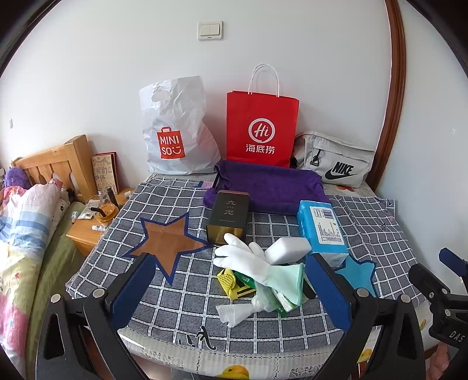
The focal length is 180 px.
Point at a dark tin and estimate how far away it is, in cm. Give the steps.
Position in the image: (228, 216)
Opposite edges: (209, 216), (247, 220)
Span in the image = √((247 - 209)² + (220 - 216)²) = 38 px
True span ≈ 7.7 cm
Distance from the camera = focal length · true span / span in the image = 180 · 7.7 / 38 = 36.5 cm
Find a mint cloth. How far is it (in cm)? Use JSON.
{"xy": [288, 282], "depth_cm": 25.2}
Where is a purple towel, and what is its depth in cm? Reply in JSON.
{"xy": [269, 186], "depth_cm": 55.4}
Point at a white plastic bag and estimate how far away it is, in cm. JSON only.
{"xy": [175, 125], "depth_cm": 45.7}
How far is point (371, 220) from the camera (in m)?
0.455
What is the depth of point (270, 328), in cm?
24.2
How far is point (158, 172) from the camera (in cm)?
59.2
